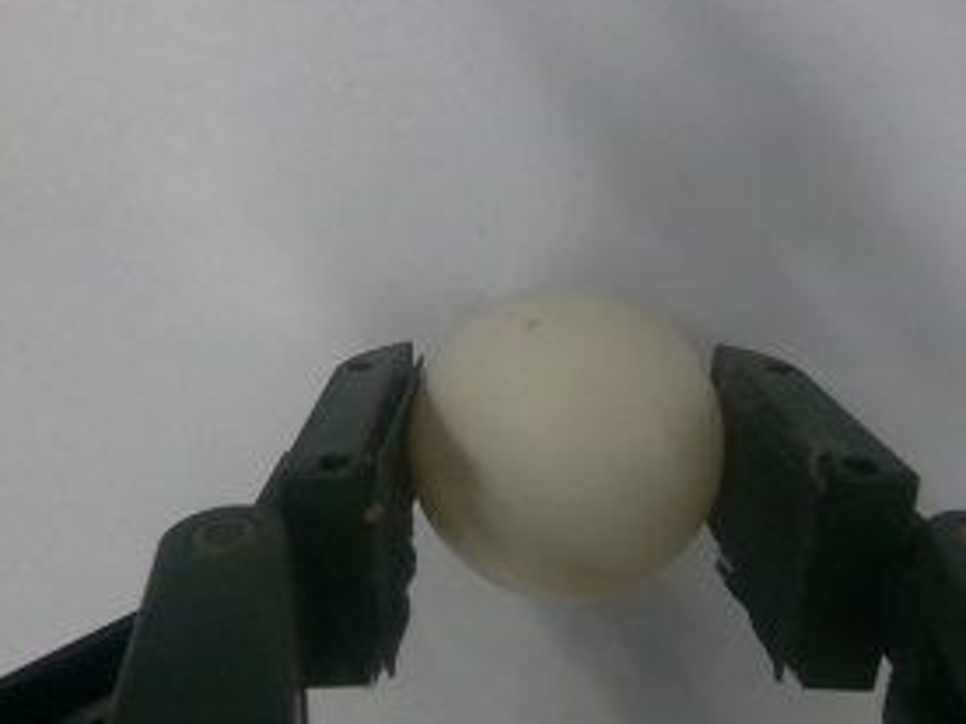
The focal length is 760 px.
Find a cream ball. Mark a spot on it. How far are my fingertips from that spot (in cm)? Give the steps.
Where the fingertips would meet: at (545, 411), depth ≈ 11.2 cm
Cream ball: at (568, 438), depth ≈ 7.4 cm
Ahead = object depth - fingertip depth = 7.4 - 11.2 = -3.8 cm
Right of the fingertips ≈ -0.1 cm
Down from the fingertips ≈ 0.0 cm
Total distance = √(ahead² + right² + down²) = √((-3.8)² + (-0.1)² + 0.0²) = 3.8 cm
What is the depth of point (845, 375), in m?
0.135
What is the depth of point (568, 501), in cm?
7.3
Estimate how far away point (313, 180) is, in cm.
13.6
